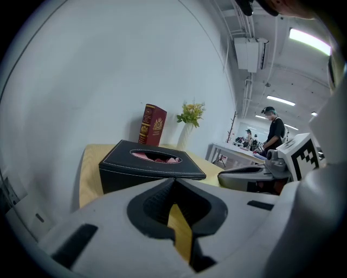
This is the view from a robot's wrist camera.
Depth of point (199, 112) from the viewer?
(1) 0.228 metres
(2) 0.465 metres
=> (2)
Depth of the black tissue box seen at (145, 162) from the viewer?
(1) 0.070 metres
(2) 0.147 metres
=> (2)
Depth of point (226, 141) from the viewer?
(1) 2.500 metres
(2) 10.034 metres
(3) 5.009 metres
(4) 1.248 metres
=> (1)
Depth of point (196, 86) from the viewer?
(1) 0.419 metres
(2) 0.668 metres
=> (2)
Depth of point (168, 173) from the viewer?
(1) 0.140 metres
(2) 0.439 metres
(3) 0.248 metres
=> (1)
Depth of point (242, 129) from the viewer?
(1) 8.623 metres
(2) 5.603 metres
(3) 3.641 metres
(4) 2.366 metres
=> (3)
